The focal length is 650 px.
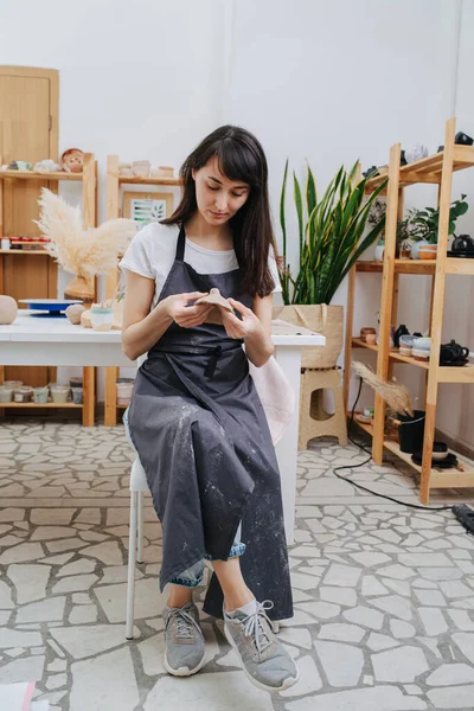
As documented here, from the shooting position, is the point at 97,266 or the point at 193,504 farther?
the point at 97,266

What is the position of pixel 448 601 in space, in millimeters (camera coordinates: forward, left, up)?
(2082, -676, -786)

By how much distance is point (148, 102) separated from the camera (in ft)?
14.1

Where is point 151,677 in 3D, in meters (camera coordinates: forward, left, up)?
(1.63, 0.22, -0.81)

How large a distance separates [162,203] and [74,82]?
3.13 feet

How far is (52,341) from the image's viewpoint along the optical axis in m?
2.12

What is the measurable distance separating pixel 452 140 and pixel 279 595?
204 centimetres

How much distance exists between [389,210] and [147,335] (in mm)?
2014

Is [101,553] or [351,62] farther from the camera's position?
[351,62]

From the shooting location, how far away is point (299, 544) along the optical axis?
98.4 inches

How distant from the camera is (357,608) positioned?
2018mm

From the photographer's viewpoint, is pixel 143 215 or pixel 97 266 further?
pixel 143 215

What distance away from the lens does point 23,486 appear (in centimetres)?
302

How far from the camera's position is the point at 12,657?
1690 mm

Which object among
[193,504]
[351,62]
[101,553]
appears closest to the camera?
[193,504]

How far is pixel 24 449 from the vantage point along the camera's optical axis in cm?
362

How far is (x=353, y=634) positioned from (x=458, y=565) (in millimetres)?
664

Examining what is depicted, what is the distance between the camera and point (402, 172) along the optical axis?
3396 mm

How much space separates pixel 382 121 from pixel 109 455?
2.65 meters

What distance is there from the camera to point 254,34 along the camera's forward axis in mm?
3996

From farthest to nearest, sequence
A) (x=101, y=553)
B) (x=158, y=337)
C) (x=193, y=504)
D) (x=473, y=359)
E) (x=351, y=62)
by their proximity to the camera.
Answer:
(x=351, y=62) → (x=473, y=359) → (x=101, y=553) → (x=158, y=337) → (x=193, y=504)

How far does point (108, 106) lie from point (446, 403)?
2.87m

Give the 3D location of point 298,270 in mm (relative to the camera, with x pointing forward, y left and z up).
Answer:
(4207, -394, 547)
